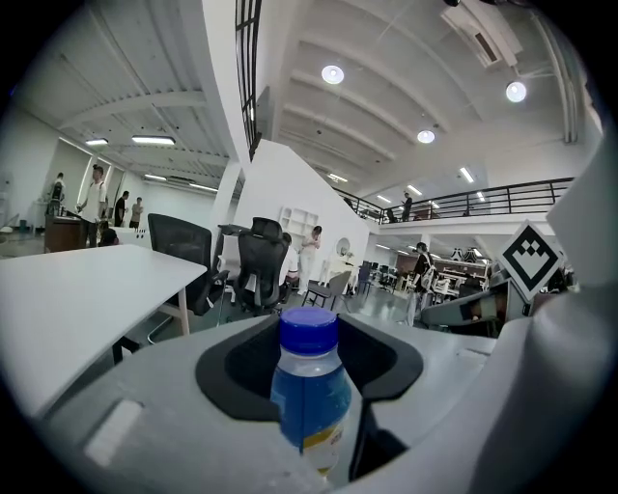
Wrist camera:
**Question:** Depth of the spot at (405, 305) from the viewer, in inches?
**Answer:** 144.0

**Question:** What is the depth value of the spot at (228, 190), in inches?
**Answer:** 101.5

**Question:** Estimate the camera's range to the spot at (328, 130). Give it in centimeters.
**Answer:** 532.1

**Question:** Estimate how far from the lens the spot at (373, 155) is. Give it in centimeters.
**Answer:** 613.5

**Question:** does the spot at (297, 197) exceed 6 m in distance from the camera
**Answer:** No.

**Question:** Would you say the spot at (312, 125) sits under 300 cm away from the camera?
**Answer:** No.

